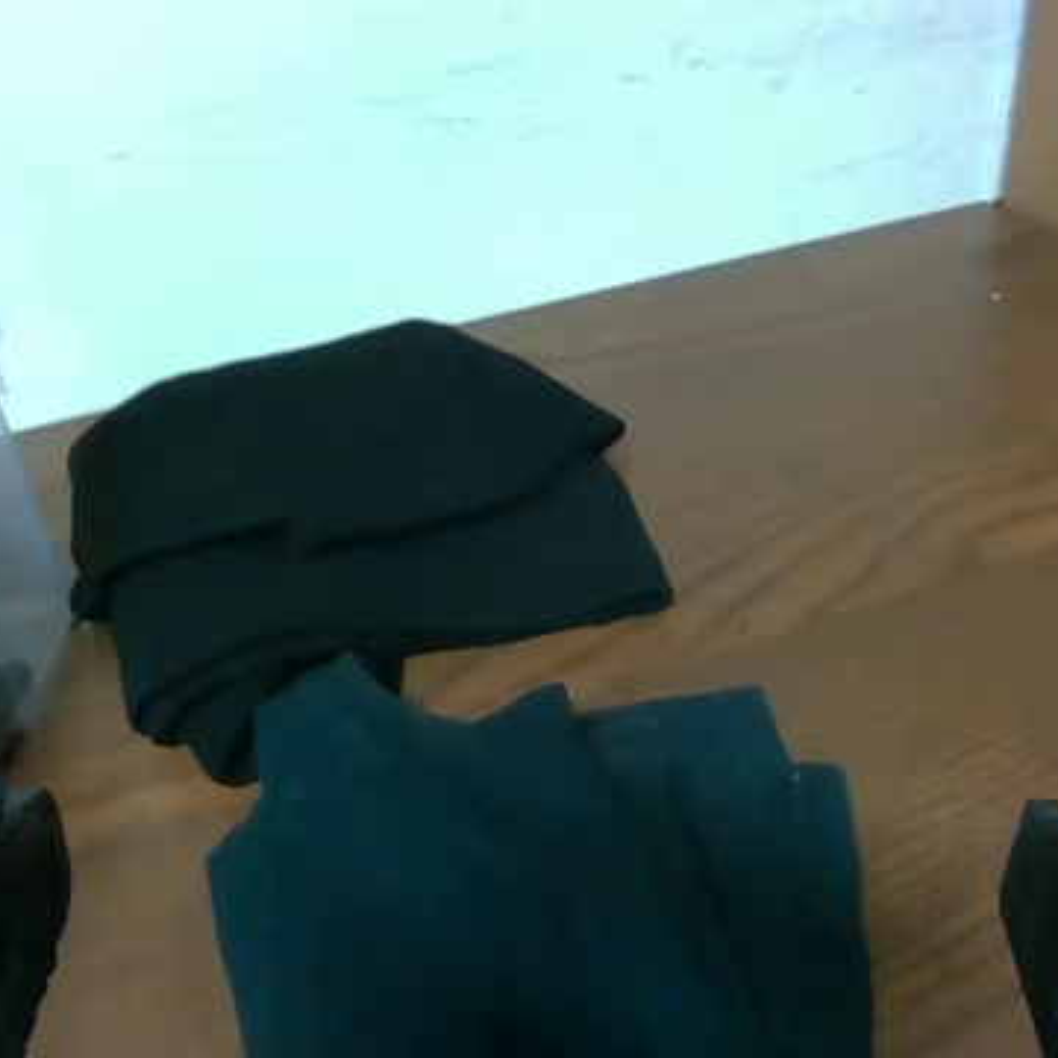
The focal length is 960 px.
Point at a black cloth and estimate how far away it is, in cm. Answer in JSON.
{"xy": [348, 504], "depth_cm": 37.3}
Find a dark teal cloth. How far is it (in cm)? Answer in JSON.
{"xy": [542, 865], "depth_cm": 24.0}
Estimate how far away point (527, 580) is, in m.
0.355
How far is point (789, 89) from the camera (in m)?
0.583
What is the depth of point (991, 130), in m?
0.645
